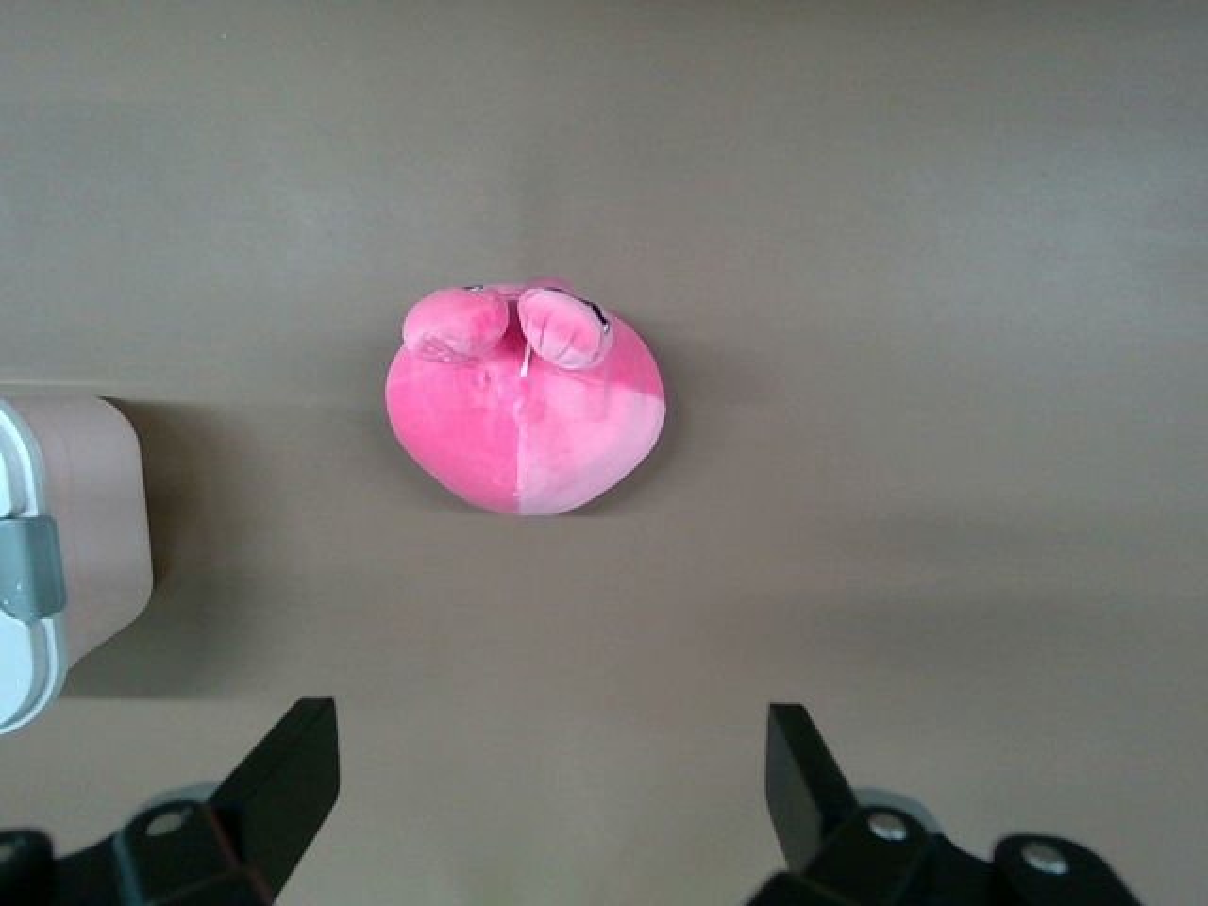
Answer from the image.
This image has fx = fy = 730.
Could a parallel gripper set to 100 millimetres close around the toy? Answer: No
Along the viewing direction, how far away is the toy (mm)? Reply in plain English. Answer: Estimated at 433 millimetres.
Along the viewing direction, how far away is the box (mm)? Reply in plain English. Answer: The depth is 506 millimetres.
